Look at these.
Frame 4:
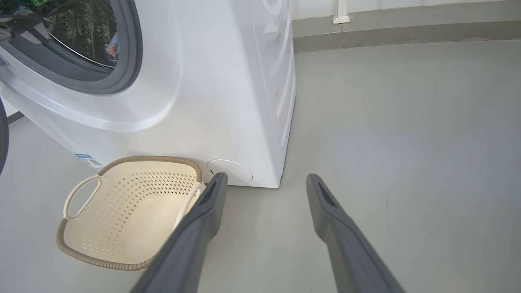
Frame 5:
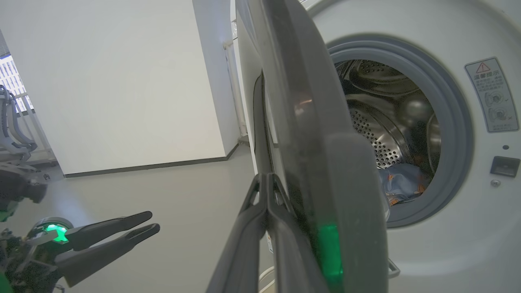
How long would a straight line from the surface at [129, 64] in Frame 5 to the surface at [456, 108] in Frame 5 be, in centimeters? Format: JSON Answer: {"value_cm": 181.5}
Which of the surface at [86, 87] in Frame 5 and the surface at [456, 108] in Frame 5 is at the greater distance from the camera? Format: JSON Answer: {"value": "surface at [86, 87] in Frame 5"}
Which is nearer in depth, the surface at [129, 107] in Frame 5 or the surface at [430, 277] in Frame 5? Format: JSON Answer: {"value": "surface at [430, 277] in Frame 5"}
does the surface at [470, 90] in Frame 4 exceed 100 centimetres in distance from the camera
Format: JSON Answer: {"value": false}
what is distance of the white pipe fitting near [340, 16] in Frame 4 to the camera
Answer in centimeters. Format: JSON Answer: {"value_cm": 85.5}
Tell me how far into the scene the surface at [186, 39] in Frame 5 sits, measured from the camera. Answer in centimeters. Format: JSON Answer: {"value_cm": 135.8}
